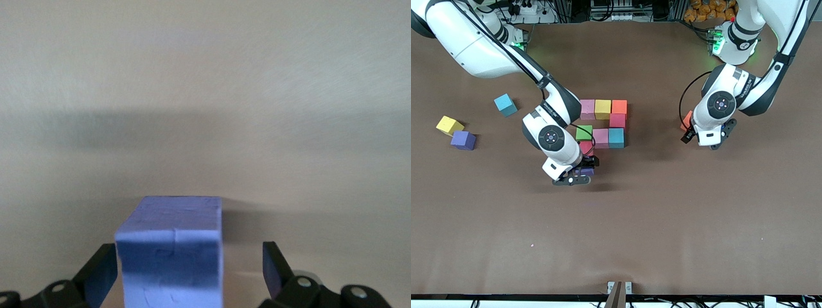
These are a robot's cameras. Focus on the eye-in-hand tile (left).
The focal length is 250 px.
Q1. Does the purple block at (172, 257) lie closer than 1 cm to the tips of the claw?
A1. no

